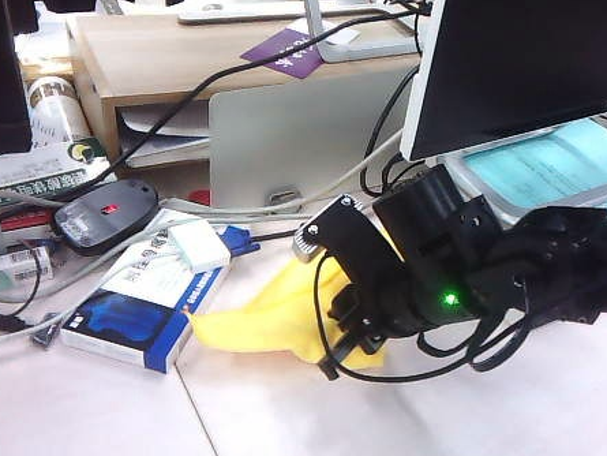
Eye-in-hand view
The estimated depth of the spot at (157,217) from the camera is 67 centimetres.
The estimated depth of the spot at (18,114) from the camera is 33 centimetres.
For the spot at (244,437) versus the spot at (123,160), closer to the camera is the spot at (244,437).
In this photo, of the spot at (243,168) and the spot at (379,310), the one closer to the camera is the spot at (379,310).
